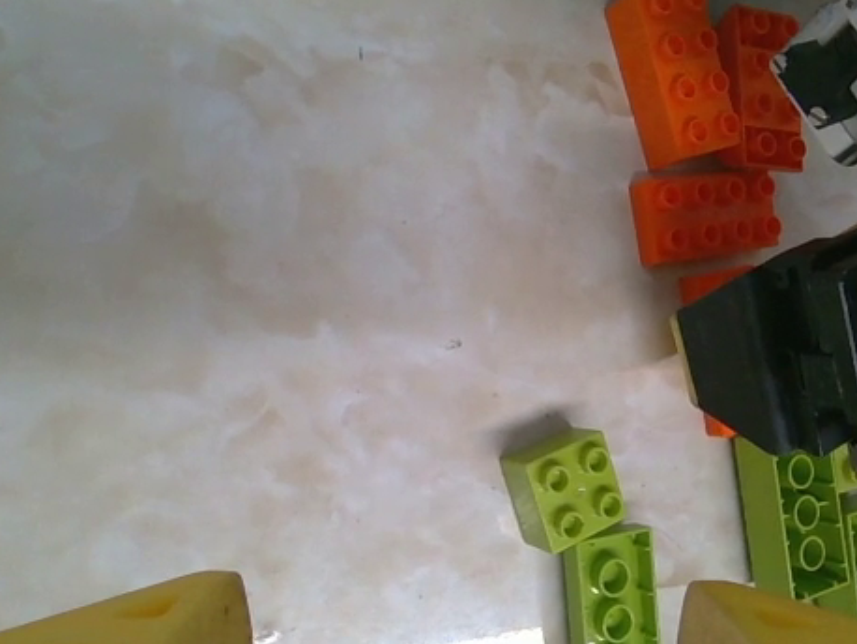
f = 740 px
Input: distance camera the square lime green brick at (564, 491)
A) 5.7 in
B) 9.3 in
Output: B) 9.3 in
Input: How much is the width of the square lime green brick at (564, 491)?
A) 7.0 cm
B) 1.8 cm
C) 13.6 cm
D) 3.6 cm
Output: D) 3.6 cm
